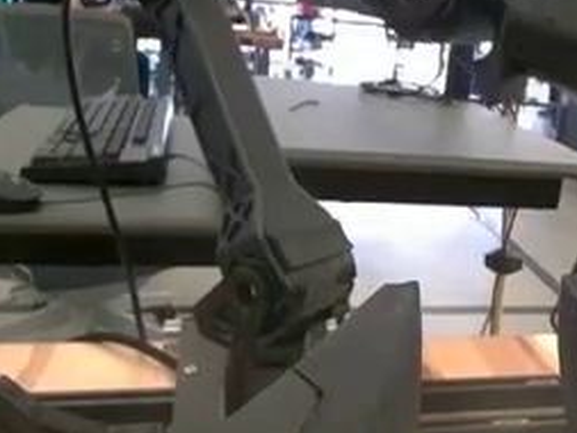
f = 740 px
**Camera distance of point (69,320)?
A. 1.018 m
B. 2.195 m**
B

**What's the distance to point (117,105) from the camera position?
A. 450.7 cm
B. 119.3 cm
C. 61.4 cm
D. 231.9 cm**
B

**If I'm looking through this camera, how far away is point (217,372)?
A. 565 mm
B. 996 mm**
A

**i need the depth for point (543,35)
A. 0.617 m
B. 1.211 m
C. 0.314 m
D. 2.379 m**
C

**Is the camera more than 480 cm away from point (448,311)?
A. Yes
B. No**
B

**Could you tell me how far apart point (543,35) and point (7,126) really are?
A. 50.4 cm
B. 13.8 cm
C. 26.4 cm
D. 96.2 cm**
D

